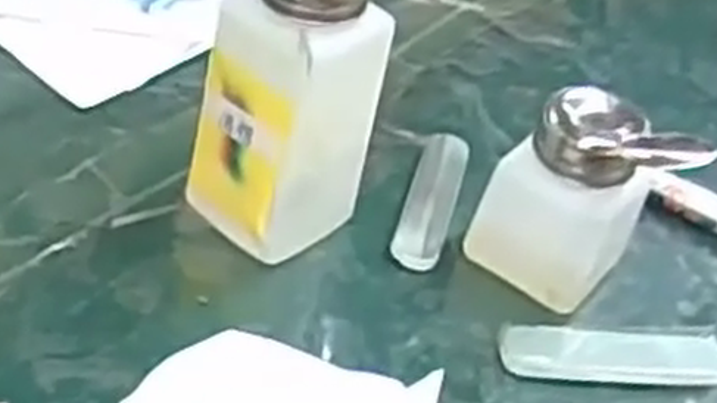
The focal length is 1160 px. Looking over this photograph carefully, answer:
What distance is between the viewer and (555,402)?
441 millimetres

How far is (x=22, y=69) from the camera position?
1.718 feet

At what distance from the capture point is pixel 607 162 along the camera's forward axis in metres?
0.443

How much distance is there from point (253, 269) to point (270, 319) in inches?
1.08

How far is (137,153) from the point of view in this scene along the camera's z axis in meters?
0.495

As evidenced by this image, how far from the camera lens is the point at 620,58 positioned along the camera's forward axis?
628 millimetres

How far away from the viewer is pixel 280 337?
0.435 m

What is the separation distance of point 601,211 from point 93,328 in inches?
7.76

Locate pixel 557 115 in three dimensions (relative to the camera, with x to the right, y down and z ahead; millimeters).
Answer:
(74, -32, 445)

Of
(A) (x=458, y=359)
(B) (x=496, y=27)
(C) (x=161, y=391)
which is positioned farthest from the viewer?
(B) (x=496, y=27)

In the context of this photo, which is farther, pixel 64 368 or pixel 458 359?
pixel 458 359

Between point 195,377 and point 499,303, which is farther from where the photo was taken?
point 499,303

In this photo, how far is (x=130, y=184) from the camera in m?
0.479

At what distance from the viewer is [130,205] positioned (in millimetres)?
468

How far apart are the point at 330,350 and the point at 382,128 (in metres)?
0.145

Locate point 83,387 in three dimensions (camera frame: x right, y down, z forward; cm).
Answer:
(-9.6, 6.5, 39.7)

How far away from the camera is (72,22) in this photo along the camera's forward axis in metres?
0.560

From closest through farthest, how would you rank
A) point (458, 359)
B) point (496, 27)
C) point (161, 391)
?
point (161, 391)
point (458, 359)
point (496, 27)

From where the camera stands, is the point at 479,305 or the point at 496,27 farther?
the point at 496,27

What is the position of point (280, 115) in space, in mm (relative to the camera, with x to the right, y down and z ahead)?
(-28, -31, 415)

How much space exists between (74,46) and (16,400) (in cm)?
21.3

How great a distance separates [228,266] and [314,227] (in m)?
0.039

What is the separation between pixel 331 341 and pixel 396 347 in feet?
0.081
